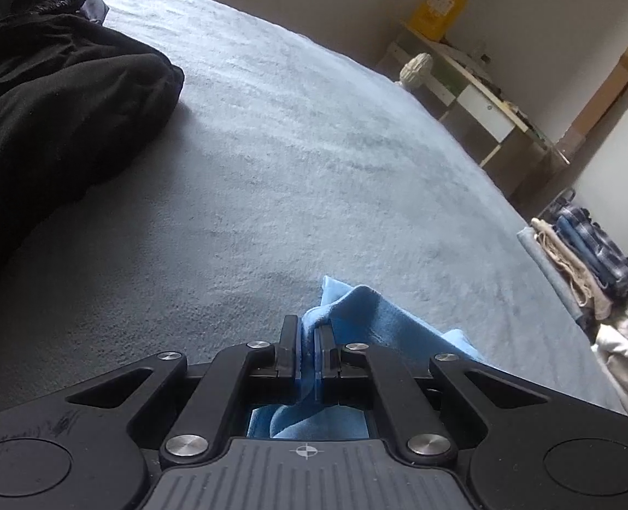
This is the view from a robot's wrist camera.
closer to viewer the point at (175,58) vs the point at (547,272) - the point at (175,58)
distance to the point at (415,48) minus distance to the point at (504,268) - 106.9 cm
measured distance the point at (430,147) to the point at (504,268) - 32.0 cm
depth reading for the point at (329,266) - 30.8 cm
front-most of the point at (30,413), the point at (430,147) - the point at (30,413)
